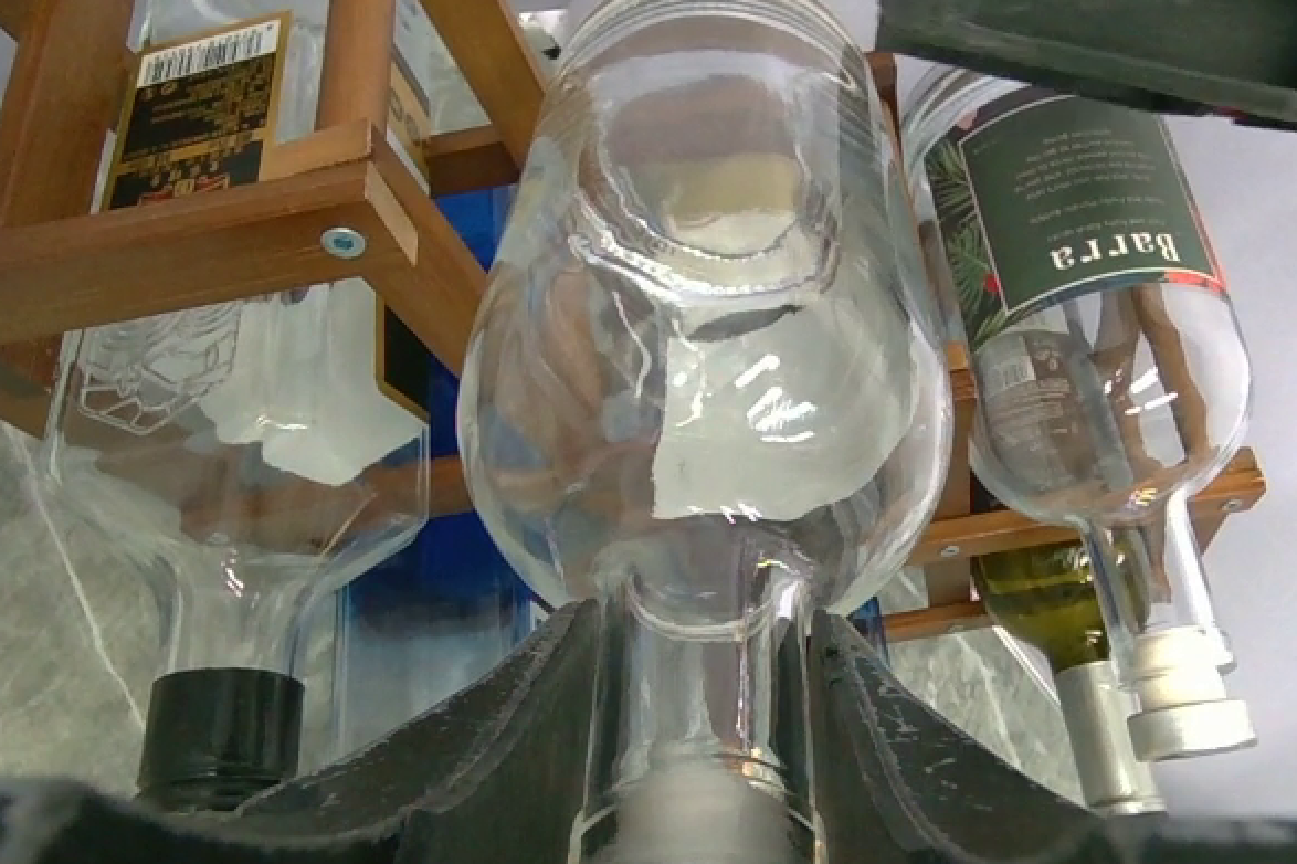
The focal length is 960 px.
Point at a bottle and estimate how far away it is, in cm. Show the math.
Location: (1081, 290)
Edges: (973, 434), (1250, 373)
Apparent size = √((1250 - 973)² + (434 - 373)²) = 284 px
Actual size ≈ 8.2 cm
Distance from the camera = focal length · actual size / apparent size = 960 · 8.2 / 284 = 27.7 cm
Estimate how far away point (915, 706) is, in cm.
10.3
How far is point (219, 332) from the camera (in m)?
0.204
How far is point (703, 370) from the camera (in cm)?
14.3
